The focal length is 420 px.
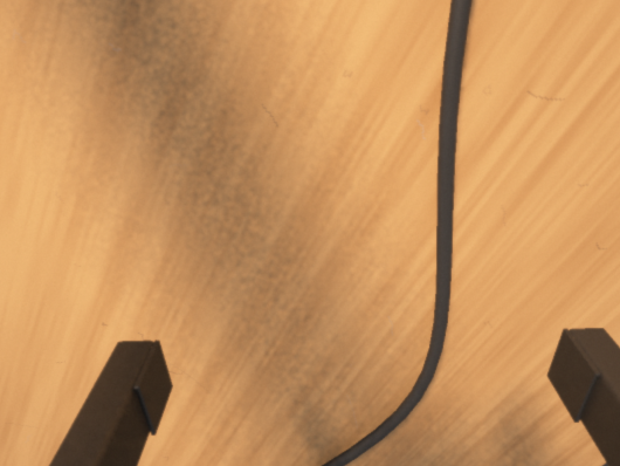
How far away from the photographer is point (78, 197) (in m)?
0.180

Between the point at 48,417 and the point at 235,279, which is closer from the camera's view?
the point at 235,279

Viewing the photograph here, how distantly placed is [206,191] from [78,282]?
7.9cm

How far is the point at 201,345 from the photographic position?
0.717 ft

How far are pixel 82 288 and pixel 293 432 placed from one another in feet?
0.464

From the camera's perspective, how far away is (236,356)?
222mm

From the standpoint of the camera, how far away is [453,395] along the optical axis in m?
0.235

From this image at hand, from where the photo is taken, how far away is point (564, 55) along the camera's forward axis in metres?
0.151

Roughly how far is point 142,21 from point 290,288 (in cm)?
12.3

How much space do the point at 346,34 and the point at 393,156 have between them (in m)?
0.049

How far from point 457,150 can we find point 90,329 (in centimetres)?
19.2

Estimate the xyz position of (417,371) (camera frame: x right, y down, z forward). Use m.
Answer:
(0.058, 0.075, 0.226)

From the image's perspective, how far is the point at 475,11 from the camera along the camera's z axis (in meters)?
0.145

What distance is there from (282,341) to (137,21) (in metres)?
0.152

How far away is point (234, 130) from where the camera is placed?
0.166 meters

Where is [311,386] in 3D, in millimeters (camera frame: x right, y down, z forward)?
(1, 84, 232)

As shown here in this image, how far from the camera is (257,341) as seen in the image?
21.7 cm

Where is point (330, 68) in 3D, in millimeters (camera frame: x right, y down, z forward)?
(8, -60, 155)

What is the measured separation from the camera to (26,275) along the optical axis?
0.199m
